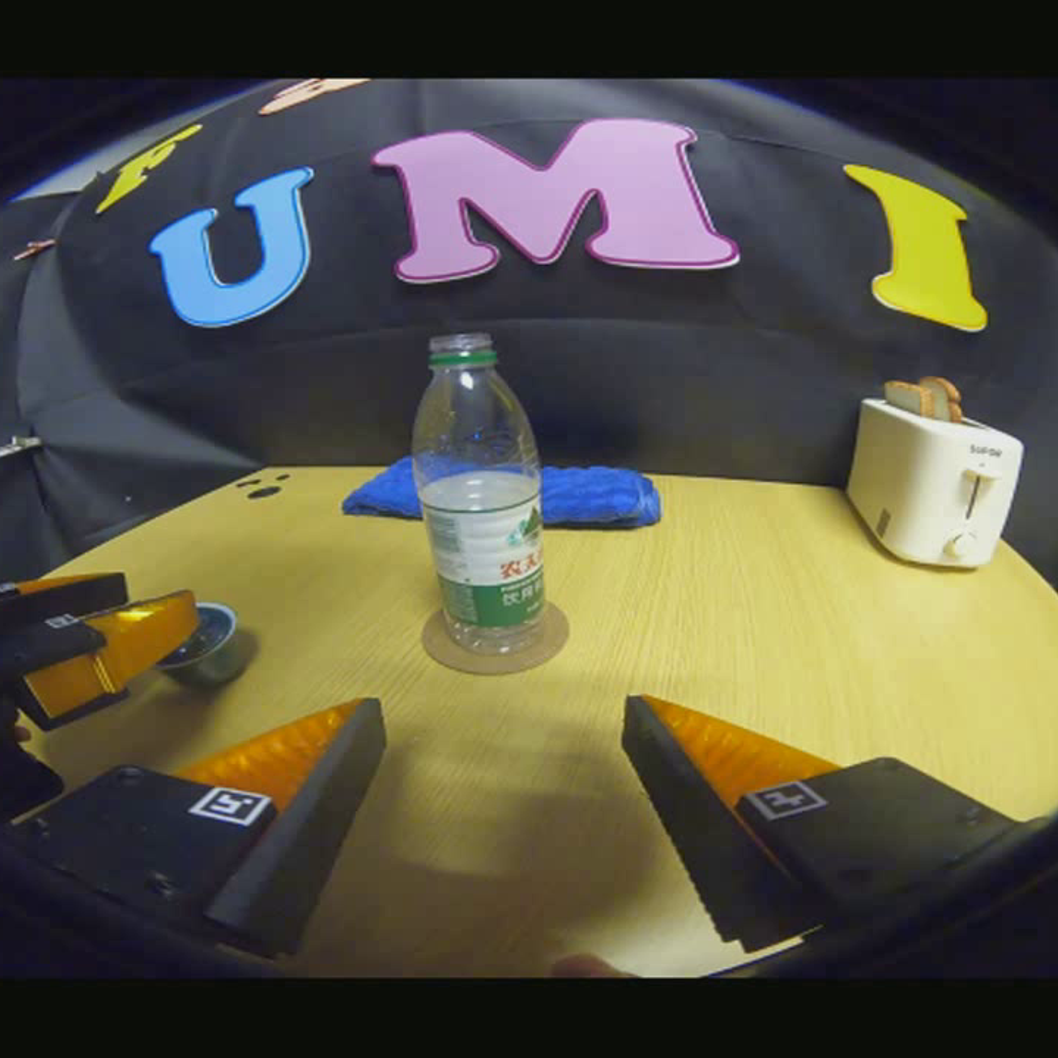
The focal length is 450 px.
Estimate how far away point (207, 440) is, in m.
0.65
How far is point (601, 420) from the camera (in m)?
0.50
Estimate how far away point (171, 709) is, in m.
0.22
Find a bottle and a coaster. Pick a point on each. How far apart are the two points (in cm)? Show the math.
Bottle: pixel (473, 443), depth ≈ 20.0 cm
Coaster: pixel (473, 663), depth ≈ 26.1 cm
Gap in the image plane ≈ 13.1 cm
Depth gap = 26.1 − 20.0 = 6.1 cm
Total distance = √(gap in the image plane² + depth gap²) = √(13.1² + 6.1²) = 14.5 cm
